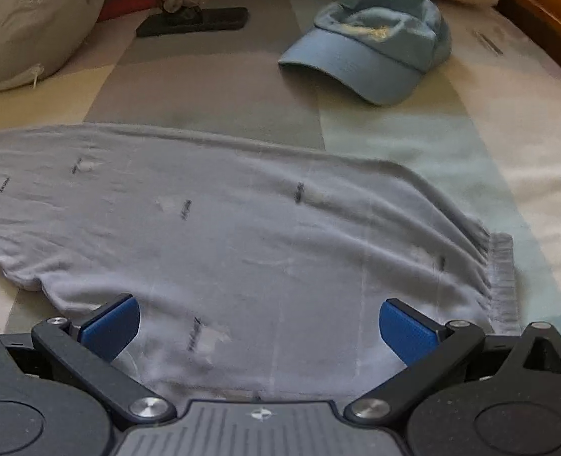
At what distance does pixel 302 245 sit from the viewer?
253mm

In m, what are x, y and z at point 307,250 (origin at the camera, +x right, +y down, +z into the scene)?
(0.018, 0.015, 0.251)

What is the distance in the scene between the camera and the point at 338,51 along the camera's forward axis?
1.193 feet

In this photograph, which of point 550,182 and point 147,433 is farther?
point 550,182

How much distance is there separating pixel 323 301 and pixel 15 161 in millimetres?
325

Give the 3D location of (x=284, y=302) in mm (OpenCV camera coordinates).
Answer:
(2, 46, 227)

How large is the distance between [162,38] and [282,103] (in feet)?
0.77

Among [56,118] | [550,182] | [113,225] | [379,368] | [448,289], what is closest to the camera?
[379,368]

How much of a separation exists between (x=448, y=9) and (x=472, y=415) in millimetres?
724

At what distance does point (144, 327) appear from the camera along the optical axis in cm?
21.1

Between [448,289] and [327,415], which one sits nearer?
[327,415]

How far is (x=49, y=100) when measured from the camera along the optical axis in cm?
37.0

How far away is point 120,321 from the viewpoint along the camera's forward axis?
4.45 inches

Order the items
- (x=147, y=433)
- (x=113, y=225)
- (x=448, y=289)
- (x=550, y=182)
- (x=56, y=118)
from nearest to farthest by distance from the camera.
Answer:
(x=147, y=433), (x=448, y=289), (x=113, y=225), (x=550, y=182), (x=56, y=118)

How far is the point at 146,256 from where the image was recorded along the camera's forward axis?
0.25 meters

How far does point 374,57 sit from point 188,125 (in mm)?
211

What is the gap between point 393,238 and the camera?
255mm

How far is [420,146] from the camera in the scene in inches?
12.93

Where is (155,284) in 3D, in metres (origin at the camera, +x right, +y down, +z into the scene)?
(-0.080, 0.037, 0.230)

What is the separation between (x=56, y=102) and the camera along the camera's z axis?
36.5 cm

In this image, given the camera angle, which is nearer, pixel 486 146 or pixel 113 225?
pixel 113 225

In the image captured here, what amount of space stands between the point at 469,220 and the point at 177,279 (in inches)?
8.42

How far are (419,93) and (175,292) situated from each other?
33.2cm
